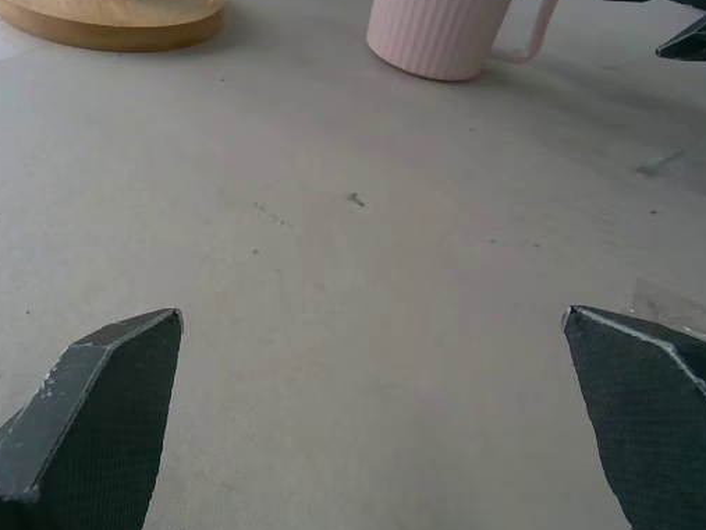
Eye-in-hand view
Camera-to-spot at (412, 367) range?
16.4 cm
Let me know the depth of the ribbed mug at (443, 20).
30.1 cm
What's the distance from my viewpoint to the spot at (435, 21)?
30.2 cm
